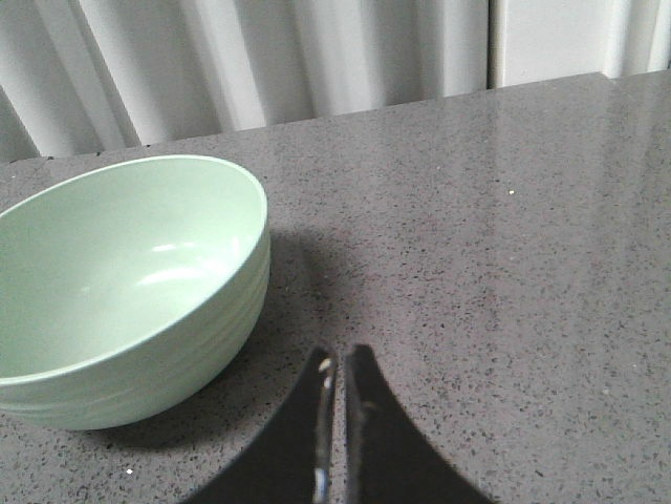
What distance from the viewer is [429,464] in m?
0.07

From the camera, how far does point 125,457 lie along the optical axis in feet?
0.94

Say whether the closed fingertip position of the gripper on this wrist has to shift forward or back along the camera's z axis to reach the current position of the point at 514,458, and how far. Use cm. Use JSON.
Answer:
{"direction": "forward", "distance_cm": 13.4}

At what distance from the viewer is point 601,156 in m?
0.45

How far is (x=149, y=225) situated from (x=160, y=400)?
0.528ft

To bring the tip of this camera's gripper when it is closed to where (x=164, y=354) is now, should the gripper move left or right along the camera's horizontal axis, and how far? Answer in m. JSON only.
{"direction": "left", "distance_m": 0.081}

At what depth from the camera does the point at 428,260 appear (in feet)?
1.24

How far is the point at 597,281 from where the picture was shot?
13.14 inches

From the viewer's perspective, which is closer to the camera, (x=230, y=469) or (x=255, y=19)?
(x=230, y=469)

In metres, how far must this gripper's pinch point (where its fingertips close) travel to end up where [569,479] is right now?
0.18

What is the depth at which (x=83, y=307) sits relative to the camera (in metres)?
0.36

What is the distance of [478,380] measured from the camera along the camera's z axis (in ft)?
0.95

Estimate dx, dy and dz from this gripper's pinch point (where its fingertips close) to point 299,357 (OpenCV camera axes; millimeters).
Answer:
(-26, 42, 207)

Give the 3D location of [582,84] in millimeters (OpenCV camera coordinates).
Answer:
(265, -170, 565)

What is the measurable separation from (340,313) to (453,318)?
75 mm

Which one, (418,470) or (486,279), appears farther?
(486,279)

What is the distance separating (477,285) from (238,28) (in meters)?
0.40

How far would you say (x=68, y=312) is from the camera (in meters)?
0.36

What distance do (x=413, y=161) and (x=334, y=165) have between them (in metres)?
0.08

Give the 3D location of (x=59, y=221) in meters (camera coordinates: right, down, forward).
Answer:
(-0.195, -0.014, 0.361)

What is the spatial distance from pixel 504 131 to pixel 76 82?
1.659ft

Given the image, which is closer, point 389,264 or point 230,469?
point 230,469

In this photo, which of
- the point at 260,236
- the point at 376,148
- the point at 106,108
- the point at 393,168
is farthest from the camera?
the point at 106,108

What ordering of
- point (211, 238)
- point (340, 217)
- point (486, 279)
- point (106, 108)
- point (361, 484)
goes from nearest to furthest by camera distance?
1. point (361, 484)
2. point (486, 279)
3. point (211, 238)
4. point (340, 217)
5. point (106, 108)

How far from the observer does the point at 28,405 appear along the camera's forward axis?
0.23 meters

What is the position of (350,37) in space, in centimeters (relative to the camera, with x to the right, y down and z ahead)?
(1.3, -22.9, 58.2)

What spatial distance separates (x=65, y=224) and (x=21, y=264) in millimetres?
38
